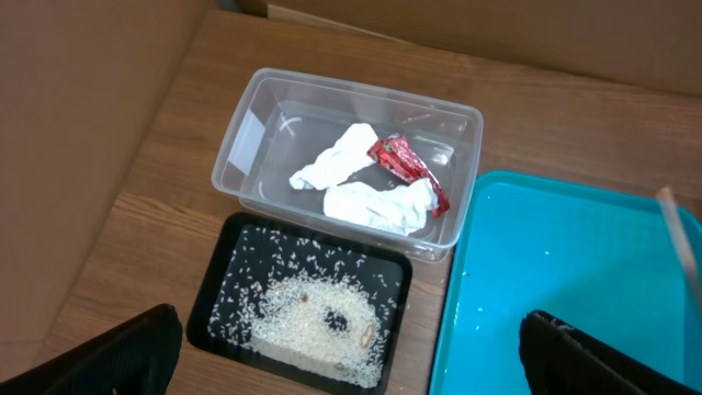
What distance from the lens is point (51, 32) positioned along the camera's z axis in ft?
1.398

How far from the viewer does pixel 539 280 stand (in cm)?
47.4

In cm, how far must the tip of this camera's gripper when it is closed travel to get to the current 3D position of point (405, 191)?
39.5

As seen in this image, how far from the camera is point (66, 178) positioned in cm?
48.8

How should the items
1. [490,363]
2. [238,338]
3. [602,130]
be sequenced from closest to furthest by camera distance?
[490,363], [238,338], [602,130]

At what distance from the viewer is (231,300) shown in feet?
1.657

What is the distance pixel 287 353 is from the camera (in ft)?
1.563

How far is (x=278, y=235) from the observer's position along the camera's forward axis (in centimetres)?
52.6

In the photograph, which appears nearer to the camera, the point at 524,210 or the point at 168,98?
the point at 524,210

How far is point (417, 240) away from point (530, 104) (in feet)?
1.034

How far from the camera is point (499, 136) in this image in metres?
0.543

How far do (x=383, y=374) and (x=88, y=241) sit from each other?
0.484 m

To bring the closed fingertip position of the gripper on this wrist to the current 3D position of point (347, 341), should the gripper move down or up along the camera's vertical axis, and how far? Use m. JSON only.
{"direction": "down", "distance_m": 0.158}

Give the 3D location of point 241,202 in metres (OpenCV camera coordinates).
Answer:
(-0.165, 0.007, 0.531)

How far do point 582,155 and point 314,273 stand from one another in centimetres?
43.0

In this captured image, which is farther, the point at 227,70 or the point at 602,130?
the point at 227,70

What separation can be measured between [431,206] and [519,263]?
14.2cm

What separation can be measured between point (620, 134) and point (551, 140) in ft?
0.331

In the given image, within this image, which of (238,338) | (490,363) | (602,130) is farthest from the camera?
(602,130)

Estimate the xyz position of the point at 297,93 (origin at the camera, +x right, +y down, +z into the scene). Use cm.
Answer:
(-8.2, -15.4, 52.9)

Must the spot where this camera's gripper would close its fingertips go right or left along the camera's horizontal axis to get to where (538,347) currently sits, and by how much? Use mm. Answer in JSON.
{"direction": "right", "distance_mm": 47}

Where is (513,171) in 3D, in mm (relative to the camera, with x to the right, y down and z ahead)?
(231, -38, 510)

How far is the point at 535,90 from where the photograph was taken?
0.560 metres

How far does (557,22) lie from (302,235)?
1.521ft

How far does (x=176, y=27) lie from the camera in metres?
0.609

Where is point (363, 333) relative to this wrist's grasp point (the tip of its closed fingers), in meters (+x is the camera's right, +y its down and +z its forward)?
(0.015, 0.147, 0.381)
